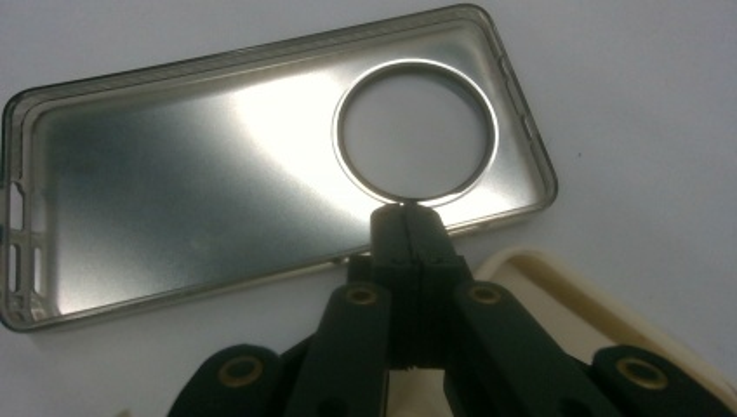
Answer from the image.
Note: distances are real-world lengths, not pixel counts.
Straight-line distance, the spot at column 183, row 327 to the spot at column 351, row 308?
76 millimetres

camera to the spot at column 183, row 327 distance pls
115 millimetres

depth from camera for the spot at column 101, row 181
128 millimetres

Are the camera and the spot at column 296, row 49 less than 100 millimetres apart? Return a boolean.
false

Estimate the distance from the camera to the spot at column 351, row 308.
65 millimetres

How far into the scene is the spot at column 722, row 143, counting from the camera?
134 millimetres

